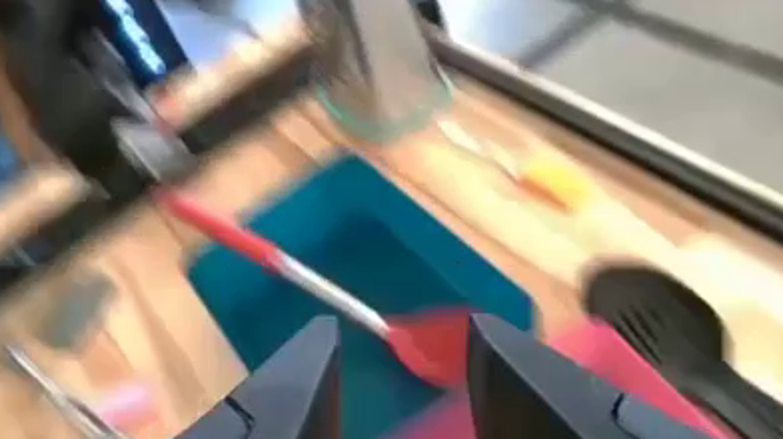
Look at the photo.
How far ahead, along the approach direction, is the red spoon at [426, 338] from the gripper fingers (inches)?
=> 13.4 inches.
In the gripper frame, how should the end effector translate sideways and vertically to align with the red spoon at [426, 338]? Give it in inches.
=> Right 1.7 inches / down 7.6 inches.
